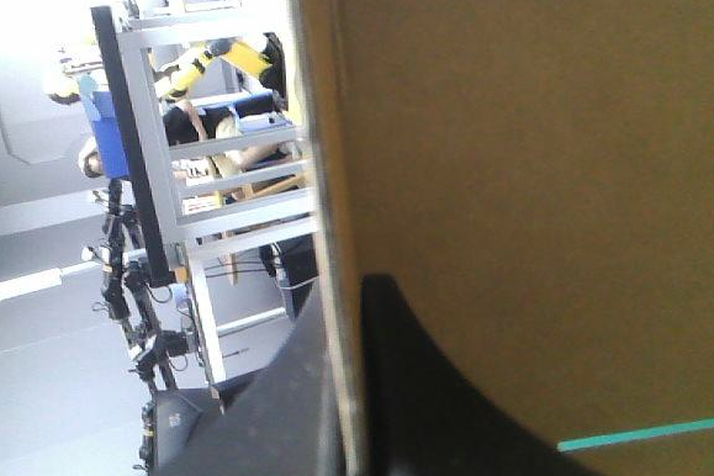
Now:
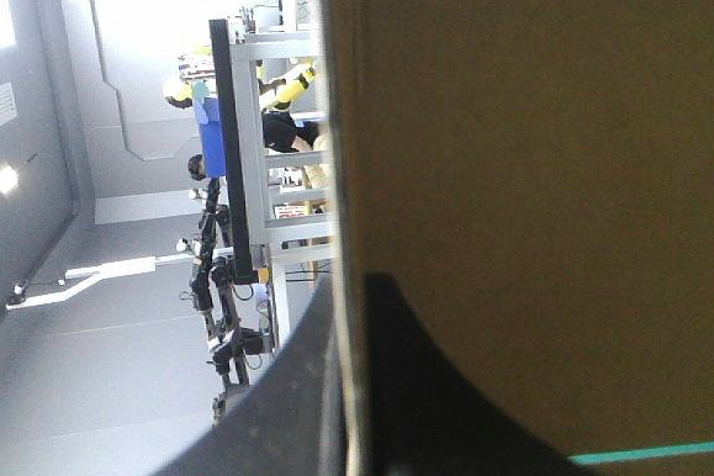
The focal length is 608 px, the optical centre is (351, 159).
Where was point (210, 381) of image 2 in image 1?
[135, 390]
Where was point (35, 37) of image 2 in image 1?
out of view
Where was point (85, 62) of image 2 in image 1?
out of view
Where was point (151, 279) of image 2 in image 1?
[57, 293]
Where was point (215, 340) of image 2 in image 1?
[136, 348]
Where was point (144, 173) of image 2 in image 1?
[33, 177]
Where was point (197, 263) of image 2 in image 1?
[107, 270]
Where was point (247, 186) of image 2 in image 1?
[153, 183]
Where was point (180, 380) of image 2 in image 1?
[102, 390]
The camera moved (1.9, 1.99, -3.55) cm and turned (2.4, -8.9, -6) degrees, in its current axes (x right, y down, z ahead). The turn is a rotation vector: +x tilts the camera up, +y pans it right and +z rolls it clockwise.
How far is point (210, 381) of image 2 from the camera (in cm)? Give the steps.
In image 1: (135, 390)
Lens distortion: small
Corrected for the turn = (135, 390) rotated by (-2.4, 8.9, 6) degrees = (211, 390)
Disparity in y = 390 - 381 = 9 px, too small to triangulate
Depth by eye ≈ 409.2 cm
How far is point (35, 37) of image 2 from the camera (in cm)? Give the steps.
In image 1: out of view, so can't triangulate
Depth by eye ≈ 533.2 cm
